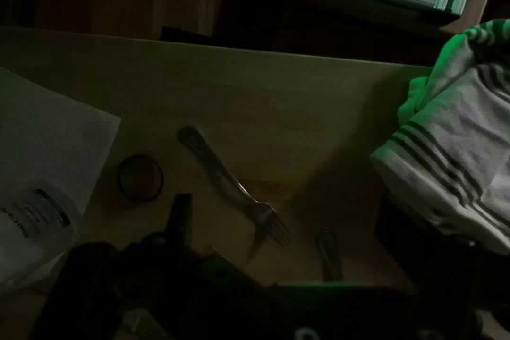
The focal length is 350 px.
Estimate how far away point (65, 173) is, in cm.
45.2
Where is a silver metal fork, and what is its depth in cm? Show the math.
Position in the image: (265, 217)
Edges: (182, 128), (289, 242)
Apparent span = √((289 - 182)² + (242 - 128)²) = 156 px
Real span ≈ 20.3 cm
Depth = focal length × real span / apparent span = 350 × 20.3 / 156 = 45.5 cm
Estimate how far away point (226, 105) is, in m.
0.44
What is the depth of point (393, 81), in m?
0.43
